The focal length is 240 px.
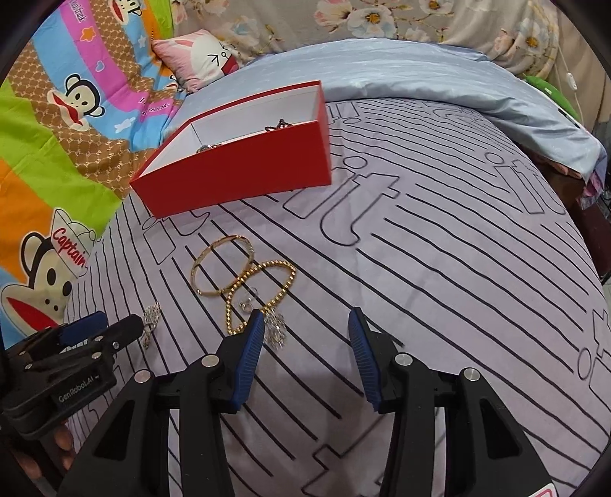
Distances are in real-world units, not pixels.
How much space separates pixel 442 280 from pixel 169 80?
1039mm

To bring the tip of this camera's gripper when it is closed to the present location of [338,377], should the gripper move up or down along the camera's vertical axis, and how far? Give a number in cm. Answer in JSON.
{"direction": "down", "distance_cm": 3.2}

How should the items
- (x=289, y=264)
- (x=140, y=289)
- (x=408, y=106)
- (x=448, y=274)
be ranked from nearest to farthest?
(x=448, y=274) < (x=289, y=264) < (x=140, y=289) < (x=408, y=106)

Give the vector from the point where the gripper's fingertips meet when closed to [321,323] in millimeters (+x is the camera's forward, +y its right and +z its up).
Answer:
(16, 8, -5)

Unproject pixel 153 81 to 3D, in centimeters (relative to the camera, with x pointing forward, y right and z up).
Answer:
(52.2, -53.8, 61.4)

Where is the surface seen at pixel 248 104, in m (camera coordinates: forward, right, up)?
(0.303, -0.090, 0.235)

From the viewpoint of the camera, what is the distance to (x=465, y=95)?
28.5cm

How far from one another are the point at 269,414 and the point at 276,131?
7.95 inches

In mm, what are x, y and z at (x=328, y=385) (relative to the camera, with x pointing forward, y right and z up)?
(122, 13, -73)

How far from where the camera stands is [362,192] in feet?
0.667

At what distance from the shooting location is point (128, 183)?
1.358ft

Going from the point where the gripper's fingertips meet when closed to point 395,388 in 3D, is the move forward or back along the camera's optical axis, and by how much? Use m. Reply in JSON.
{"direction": "back", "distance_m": 0.063}

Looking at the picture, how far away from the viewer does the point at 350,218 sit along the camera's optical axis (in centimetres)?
18.9

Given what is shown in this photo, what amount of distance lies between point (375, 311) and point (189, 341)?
136 millimetres

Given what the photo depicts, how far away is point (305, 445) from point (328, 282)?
10.7 centimetres

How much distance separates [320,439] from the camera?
10.3 centimetres

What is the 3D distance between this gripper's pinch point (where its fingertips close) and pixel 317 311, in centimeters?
2.2

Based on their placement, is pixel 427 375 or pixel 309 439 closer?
pixel 427 375

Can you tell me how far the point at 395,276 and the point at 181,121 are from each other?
55.6cm

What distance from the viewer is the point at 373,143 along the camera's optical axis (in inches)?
9.80

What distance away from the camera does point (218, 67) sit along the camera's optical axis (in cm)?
73.0

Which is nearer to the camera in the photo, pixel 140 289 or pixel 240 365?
pixel 240 365

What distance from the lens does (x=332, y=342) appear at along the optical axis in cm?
13.7

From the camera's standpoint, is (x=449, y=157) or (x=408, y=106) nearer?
(x=449, y=157)

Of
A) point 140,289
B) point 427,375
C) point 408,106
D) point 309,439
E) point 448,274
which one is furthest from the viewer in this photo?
point 408,106

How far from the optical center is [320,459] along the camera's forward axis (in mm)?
95

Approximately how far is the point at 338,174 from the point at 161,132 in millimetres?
482
